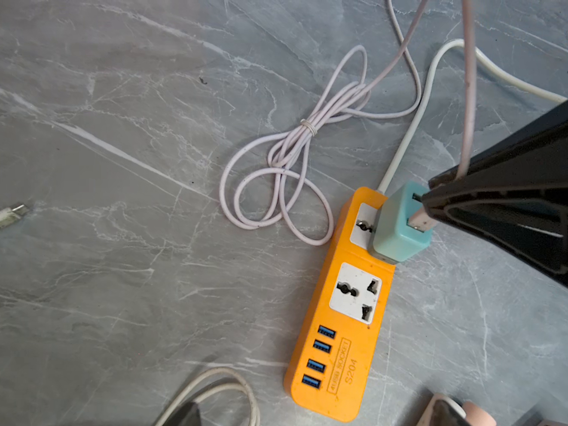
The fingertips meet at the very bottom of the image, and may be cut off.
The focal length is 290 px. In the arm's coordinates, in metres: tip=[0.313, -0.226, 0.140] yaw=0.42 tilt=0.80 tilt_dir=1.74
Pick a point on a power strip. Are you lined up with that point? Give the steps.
Power strip: at (328, 371)
Going straight down, the gripper lands at: (275, 379)
Offset right in the image ≈ 0.031 m
Offset up in the image ≈ 0.007 m
Image right, in the arm's axes = (cos(yaw), sin(yaw)) = (cos(0.42), sin(0.42)) = (0.913, 0.408)
Image up, in the arm's axes = (-sin(yaw), cos(yaw)) = (-0.408, 0.913)
Move = offset right × image right + offset up × image up = 0.031 × (0.913, 0.408) + 0.007 × (-0.408, 0.913) = (0.025, 0.019) m
Target = tip + move = (0.313, -0.226) + (0.025, 0.019) = (0.338, -0.207) m
Distance to move = √(0.025² + 0.019²) = 0.031 m
Lined up (within 0.02 m)? 0.031 ≥ 0.02, so no
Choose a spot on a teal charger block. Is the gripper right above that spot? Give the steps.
Teal charger block: at (399, 240)
Going straight down, the gripper lands at: (275, 379)
Offset right in the image ≈ 0.070 m
Offset up in the image ≈ 0.083 m
Image right, in the arm's axes = (cos(yaw), sin(yaw)) = (cos(0.42), sin(0.42)) = (0.913, 0.408)
Image up, in the arm's axes = (-sin(yaw), cos(yaw)) = (-0.408, 0.913)
Move = offset right × image right + offset up × image up = 0.070 × (0.913, 0.408) + 0.083 × (-0.408, 0.913) = (0.030, 0.104) m
Target = tip + move = (0.313, -0.226) + (0.030, 0.104) = (0.343, -0.122) m
Distance to move = √(0.030² + 0.104²) = 0.108 m
Lined up (within 0.02 m)? 0.108 ≥ 0.02, so no
